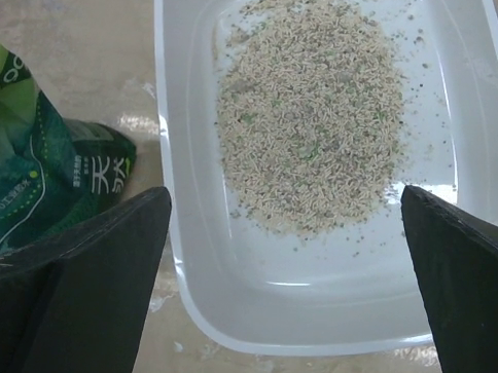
If the gripper moves 80 millimeters in the direction it points, is it still short of the litter box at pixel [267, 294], or not? Reply YES or NO.
=> NO
How far are the gripper fingertips from the green litter bag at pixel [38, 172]? No need to be exact.
=> 217 millimeters
Tell me whether the litter box sits left of the fingers. Reply YES or NO.
=> YES
